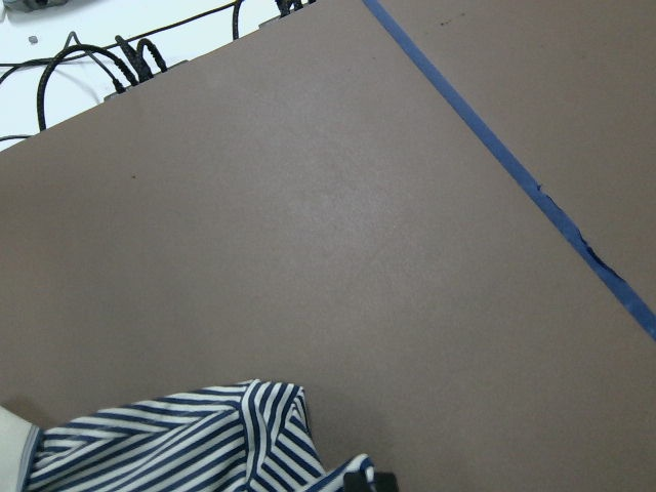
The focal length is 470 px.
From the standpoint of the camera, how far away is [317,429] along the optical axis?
242 mm

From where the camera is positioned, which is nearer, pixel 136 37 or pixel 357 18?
pixel 357 18

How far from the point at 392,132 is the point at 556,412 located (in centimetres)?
19.1

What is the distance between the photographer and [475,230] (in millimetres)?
279

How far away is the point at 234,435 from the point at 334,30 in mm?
292

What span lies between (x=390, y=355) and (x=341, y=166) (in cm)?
12.5

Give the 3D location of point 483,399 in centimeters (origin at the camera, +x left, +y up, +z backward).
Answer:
(-7.7, -7.8, -23.9)

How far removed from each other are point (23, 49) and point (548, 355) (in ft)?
2.076

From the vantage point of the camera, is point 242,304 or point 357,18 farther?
point 357,18

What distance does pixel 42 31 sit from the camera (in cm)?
56.3

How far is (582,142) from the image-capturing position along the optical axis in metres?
0.296

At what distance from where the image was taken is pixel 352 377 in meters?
0.250

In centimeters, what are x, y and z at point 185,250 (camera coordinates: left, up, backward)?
(8.9, -0.4, -29.3)

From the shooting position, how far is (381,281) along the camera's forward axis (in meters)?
0.271

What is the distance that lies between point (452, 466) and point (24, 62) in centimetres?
60.8

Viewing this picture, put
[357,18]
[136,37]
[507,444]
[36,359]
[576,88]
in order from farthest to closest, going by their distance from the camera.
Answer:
[136,37], [357,18], [576,88], [36,359], [507,444]

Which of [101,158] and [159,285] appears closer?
[159,285]

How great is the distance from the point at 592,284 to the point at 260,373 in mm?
187

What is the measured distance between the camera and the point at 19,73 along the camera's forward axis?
0.537 metres

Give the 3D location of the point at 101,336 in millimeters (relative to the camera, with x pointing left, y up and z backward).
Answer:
(131, -53, -274)

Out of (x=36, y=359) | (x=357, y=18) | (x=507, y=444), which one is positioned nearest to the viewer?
(x=507, y=444)

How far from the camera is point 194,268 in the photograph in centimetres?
28.7

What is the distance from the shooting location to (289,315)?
26.8 centimetres
